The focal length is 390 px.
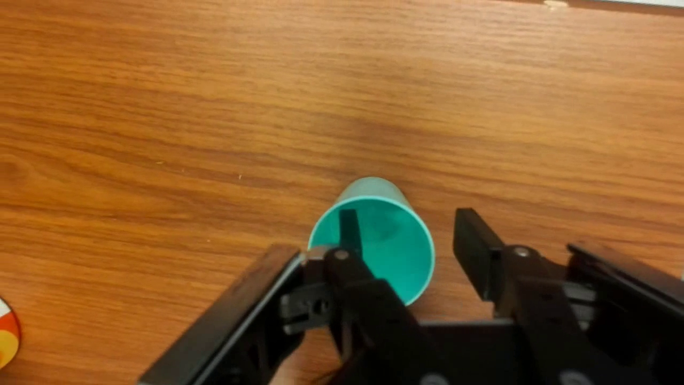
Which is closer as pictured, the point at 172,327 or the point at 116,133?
the point at 116,133

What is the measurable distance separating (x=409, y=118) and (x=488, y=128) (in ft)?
0.140

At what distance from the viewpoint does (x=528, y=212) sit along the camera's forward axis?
22.0cm

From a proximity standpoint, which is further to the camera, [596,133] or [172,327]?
[172,327]

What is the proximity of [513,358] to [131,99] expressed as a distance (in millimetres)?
233

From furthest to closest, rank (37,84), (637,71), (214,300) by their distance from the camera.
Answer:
1. (37,84)
2. (637,71)
3. (214,300)

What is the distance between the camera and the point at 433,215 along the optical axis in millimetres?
226

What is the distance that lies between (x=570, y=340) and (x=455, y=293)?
0.526ft

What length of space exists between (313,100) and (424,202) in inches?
3.35

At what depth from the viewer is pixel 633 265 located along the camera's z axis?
0.383 feet

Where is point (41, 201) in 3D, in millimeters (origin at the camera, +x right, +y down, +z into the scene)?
(-190, 5, 247)

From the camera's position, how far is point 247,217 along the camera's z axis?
9.35 inches

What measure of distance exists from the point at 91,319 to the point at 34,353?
53 mm

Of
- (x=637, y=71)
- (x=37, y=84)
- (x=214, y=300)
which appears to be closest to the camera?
(x=214, y=300)

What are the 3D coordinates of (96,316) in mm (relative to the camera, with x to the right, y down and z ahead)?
(-164, 82, 263)

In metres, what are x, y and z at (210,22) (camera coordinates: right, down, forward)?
(-0.072, -0.094, 0.215)

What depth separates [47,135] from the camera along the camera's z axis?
0.238 metres

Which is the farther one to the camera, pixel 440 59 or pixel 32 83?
pixel 32 83

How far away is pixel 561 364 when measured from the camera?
7.2 cm

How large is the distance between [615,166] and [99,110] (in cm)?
29.3

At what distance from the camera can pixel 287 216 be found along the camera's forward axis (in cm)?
23.5

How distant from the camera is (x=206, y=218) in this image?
240 mm

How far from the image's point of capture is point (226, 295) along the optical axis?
0.105 m
